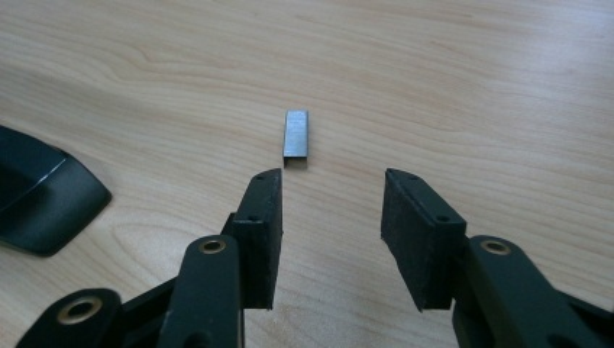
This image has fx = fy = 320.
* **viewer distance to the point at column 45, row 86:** 21.7 cm
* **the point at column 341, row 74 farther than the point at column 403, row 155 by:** 4.8 cm
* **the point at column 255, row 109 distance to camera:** 19.8 cm
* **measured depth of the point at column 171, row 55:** 23.9 cm
